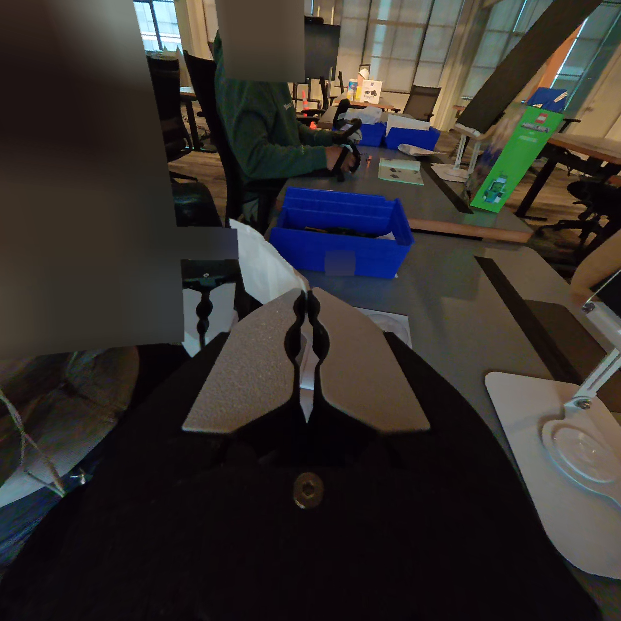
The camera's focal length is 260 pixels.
In terms of depth, which comes first from the camera: the spot at x=182, y=168 or the spot at x=507, y=433? spot at x=507, y=433
If I'm looking through this camera, how far away is the spot at x=428, y=107? Answer in m. Round it. Leave out the unit. 3.9
Compare the depth of the spot at x=610, y=200 and the spot at x=586, y=484. Which is farther? spot at x=610, y=200
Find the depth of the spot at x=554, y=72. Answer in m. Round it. Leave out the unit. 3.7
What's the 3D distance the spot at x=428, y=107 to the spot at x=554, y=72? Answer in m. Round it. Leave out the unit. 1.8
